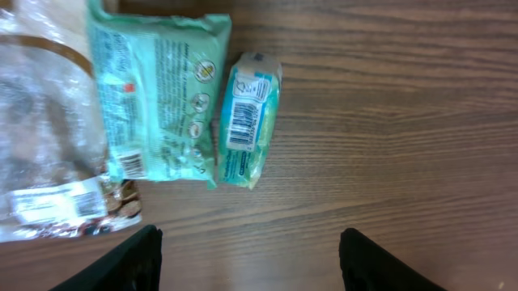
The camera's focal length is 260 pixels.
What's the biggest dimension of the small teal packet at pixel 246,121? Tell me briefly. Roughly 79 mm.
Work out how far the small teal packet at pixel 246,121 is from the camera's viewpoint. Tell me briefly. I'd estimate 144 mm.
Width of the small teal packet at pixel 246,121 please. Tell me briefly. 30 mm or so.
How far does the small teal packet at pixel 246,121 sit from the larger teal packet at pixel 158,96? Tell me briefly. Somewhere around 56 mm.
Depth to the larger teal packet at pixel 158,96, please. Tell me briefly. About 155 mm.
